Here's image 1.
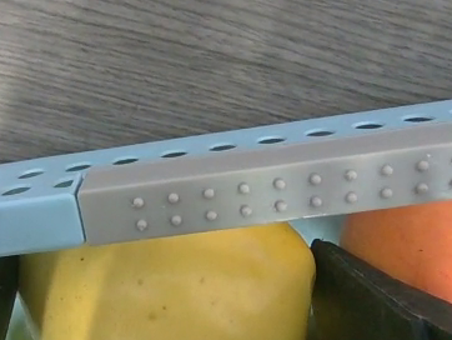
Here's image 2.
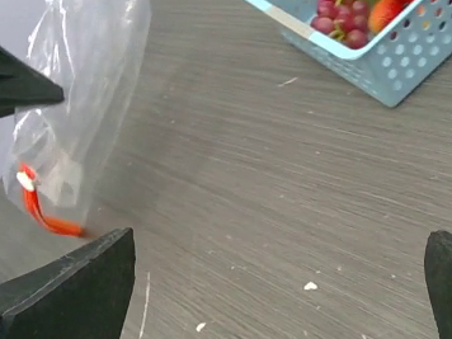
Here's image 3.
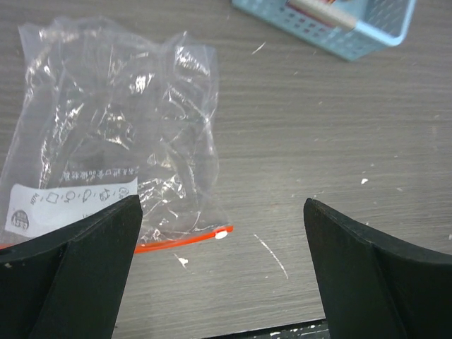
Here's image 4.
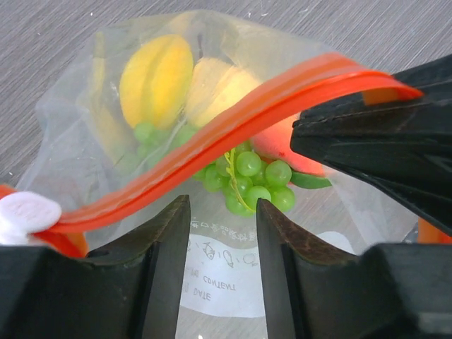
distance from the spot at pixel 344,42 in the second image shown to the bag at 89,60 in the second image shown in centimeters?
~23.8 cm

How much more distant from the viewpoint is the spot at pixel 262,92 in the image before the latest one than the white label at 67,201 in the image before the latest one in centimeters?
~8.9 cm

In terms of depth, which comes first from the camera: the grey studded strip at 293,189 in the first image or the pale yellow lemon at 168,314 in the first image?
The grey studded strip

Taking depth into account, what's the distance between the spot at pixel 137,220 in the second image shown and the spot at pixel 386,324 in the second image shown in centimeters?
~30.8 cm

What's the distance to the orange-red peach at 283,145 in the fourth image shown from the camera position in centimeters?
~18.2 cm

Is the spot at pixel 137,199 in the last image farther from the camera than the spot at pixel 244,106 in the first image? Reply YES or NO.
NO

